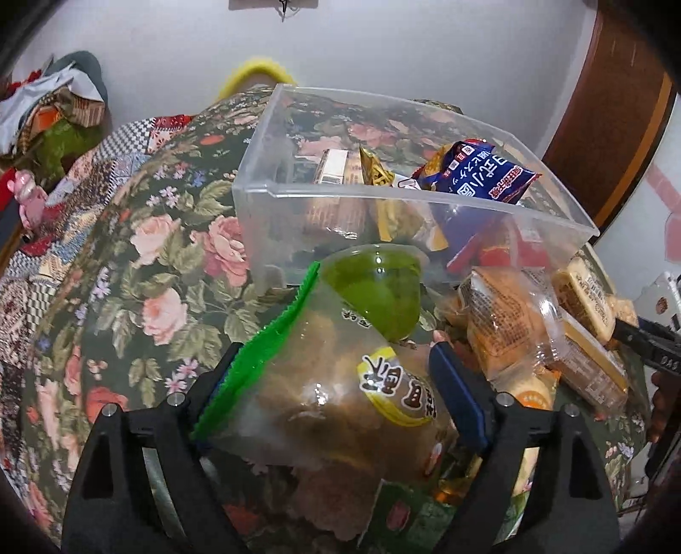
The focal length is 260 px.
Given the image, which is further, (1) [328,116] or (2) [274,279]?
(1) [328,116]

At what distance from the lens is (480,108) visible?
4.140ft

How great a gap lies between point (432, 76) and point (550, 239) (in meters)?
1.48

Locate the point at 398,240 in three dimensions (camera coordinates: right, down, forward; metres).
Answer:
(0.027, -0.016, 0.121)

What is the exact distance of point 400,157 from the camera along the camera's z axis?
0.822 ft

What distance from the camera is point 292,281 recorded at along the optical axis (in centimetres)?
14.4

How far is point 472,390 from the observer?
74mm

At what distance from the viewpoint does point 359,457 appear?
7.1cm

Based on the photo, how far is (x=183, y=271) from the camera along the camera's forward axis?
14.8 cm

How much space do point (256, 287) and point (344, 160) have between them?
11.8 cm

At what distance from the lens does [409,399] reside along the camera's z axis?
75mm

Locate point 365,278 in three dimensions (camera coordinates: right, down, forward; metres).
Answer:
(0.011, 0.001, 0.116)

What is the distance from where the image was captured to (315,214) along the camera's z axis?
0.329 feet

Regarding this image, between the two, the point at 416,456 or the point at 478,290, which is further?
the point at 478,290

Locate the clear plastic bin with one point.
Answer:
[425, 200]

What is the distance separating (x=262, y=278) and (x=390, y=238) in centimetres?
7.0

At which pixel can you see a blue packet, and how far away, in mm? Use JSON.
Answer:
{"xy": [485, 174], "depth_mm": 149}

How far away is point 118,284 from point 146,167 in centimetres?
18.1

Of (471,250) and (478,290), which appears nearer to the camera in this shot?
(478,290)
